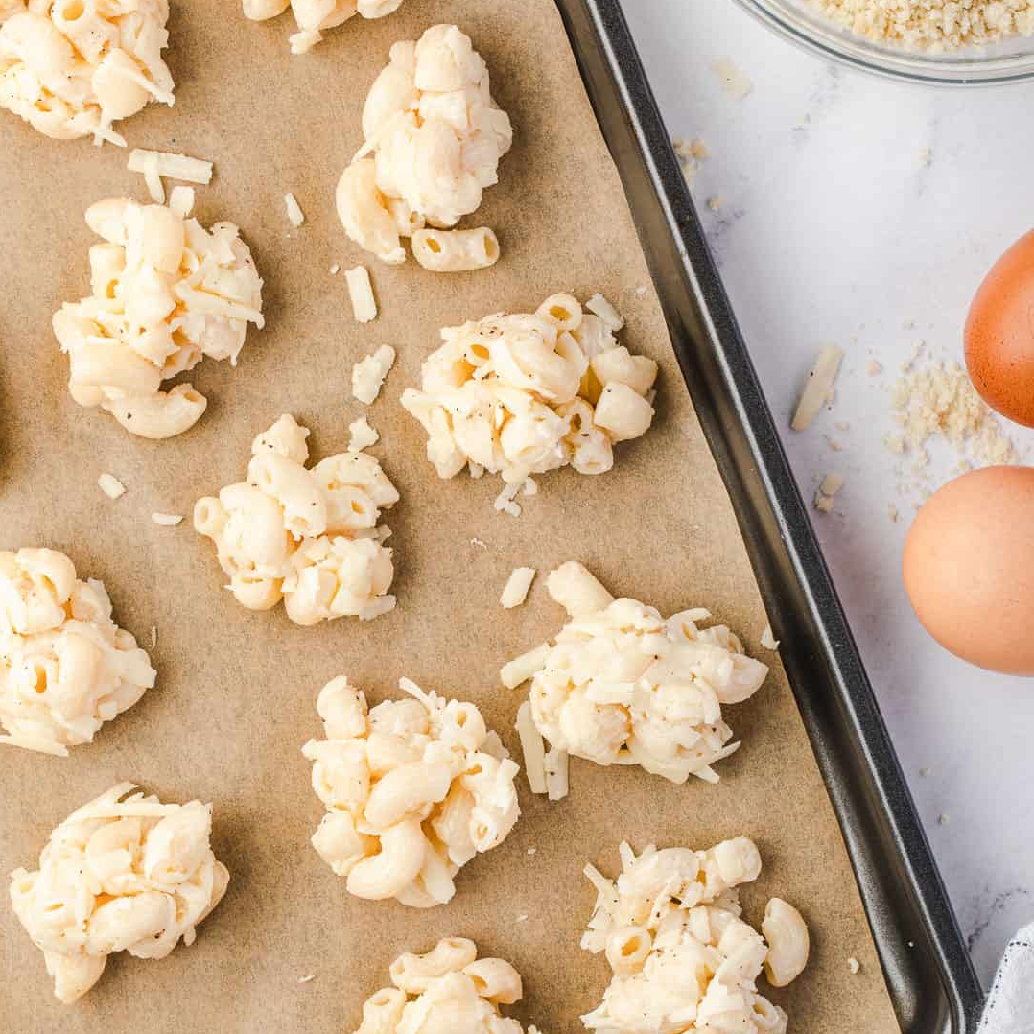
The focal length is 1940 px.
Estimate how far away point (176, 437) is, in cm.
44.1
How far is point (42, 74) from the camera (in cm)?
43.0
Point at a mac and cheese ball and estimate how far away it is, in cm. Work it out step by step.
Pixel: (636, 684)
Edges: (535, 649), (736, 742)
Size in the image = √((736 - 535)² + (742 - 649)²) = 221 px
Actual size ≈ 4.8 cm
Distance from the camera = focal length × actual size / size in the image = 1940 × 4.8 / 221 = 42.1 cm
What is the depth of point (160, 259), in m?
0.43
